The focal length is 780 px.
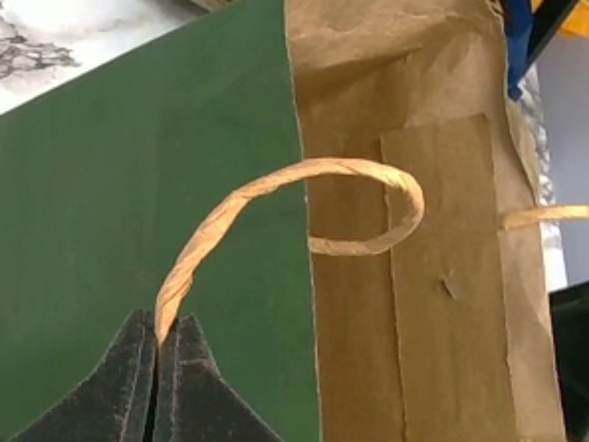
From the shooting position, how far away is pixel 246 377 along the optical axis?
18.9 cm

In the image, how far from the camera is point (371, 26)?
25.6 cm

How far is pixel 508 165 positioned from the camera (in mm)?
272

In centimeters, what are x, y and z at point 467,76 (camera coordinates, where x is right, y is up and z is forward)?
(5.8, 4.9, 27.5)

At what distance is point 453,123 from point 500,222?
0.038 metres

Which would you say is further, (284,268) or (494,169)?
(494,169)

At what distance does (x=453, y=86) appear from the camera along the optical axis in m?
0.277

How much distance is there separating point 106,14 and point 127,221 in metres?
0.299

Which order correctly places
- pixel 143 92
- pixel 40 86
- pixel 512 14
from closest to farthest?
pixel 143 92 → pixel 40 86 → pixel 512 14

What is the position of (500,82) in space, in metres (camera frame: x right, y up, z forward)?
(0.068, 0.047, 0.272)

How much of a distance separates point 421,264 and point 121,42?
0.289 meters

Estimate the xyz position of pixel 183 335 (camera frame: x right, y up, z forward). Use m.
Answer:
(-0.018, -0.019, 0.125)

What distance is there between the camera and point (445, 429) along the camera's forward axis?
0.275m

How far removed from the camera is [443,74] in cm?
27.7

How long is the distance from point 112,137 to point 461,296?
13.0 centimetres

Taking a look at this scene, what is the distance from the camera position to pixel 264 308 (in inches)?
7.31

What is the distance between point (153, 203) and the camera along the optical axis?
0.212 metres

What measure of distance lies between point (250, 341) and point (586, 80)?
758 millimetres

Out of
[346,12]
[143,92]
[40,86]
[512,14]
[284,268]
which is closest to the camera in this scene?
[284,268]

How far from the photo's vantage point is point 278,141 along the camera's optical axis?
18.7cm

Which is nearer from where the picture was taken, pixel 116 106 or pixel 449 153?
pixel 116 106

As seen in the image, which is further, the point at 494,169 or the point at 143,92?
the point at 494,169

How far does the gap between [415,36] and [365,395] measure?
0.425 ft
